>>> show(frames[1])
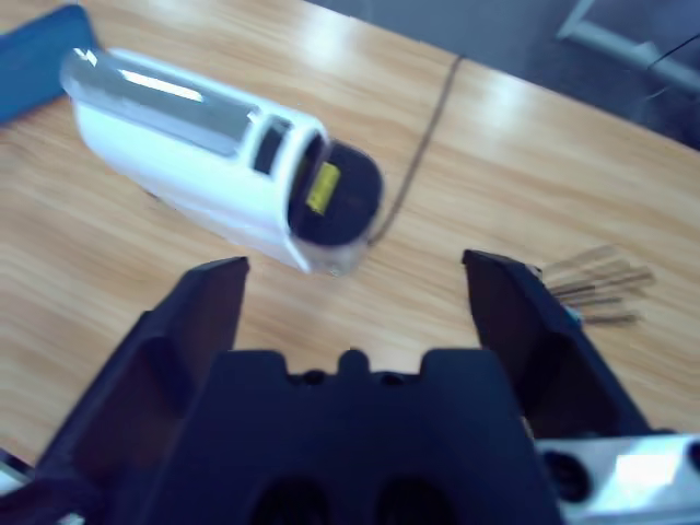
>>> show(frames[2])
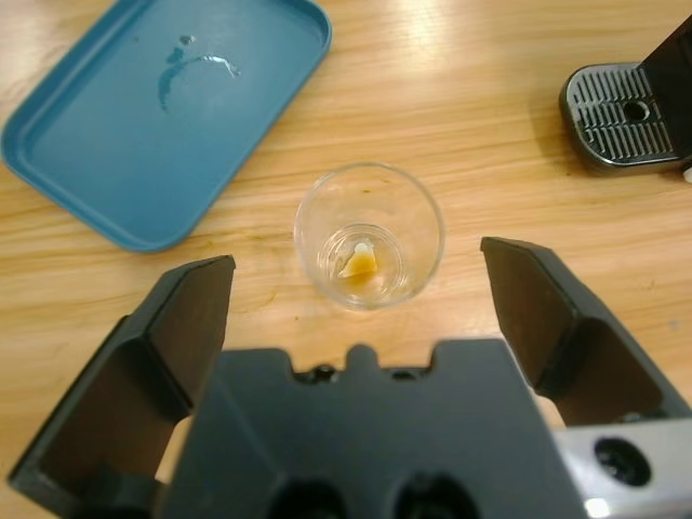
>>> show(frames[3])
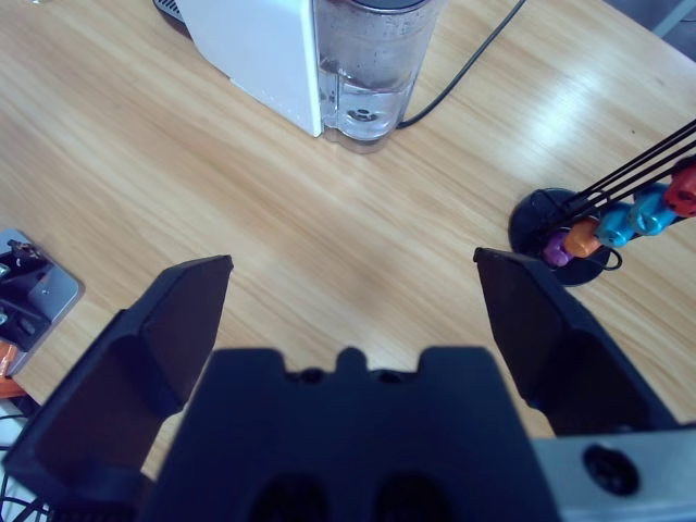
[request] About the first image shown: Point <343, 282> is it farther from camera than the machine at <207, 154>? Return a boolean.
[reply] true
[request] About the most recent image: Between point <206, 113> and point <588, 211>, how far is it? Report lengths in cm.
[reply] It comes to 40.1 centimeters.
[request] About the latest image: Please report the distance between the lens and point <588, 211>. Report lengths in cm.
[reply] Somewhere near 27.8 centimeters.
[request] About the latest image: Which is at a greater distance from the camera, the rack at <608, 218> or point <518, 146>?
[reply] point <518, 146>
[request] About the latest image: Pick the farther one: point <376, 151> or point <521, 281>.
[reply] point <376, 151>
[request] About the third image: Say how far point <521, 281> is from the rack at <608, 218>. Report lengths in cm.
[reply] Estimated: 22.5 centimeters.
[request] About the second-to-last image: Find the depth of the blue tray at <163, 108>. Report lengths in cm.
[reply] 25.0 centimeters, roughly.
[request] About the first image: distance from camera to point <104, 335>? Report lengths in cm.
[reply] Close to 43.9 centimeters.
